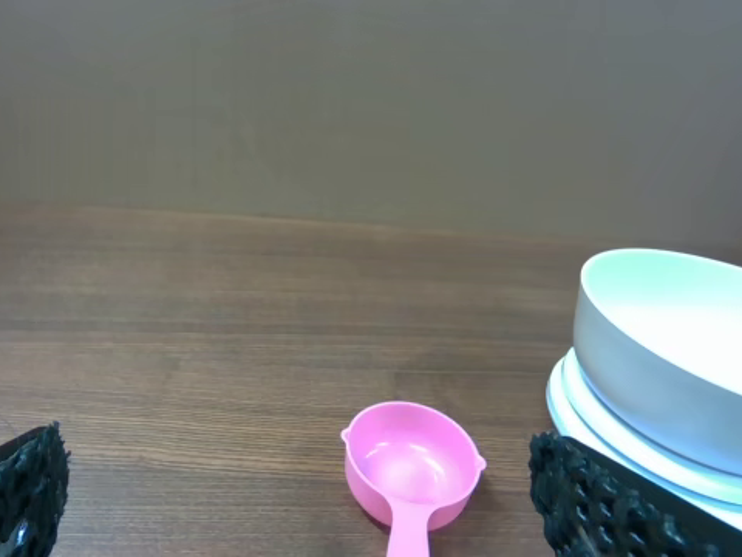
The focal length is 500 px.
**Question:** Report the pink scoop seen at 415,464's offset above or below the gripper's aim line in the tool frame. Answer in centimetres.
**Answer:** In the gripper's own frame, the vertical correction needed to align with the pink scoop seen at 415,464 is 16.0 cm down.

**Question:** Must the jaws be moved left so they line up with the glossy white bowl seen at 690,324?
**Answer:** no

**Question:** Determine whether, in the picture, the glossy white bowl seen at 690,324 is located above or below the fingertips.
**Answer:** The glossy white bowl seen at 690,324 appears above the fingertips in the picture.

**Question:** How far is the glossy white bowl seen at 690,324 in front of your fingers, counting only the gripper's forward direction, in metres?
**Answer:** Something like 0.237 m.

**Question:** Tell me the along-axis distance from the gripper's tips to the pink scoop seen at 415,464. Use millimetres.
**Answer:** Approximately 150 mm.

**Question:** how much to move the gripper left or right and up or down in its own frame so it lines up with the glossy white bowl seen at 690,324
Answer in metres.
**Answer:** Shift 0.272 m to the right and 0.114 m down.

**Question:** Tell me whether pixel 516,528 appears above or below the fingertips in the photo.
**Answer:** Pixel 516,528 appears below the fingertips in the photo.

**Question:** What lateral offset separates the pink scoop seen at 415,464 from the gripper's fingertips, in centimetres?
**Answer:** It comes to 6.2 cm to the right.

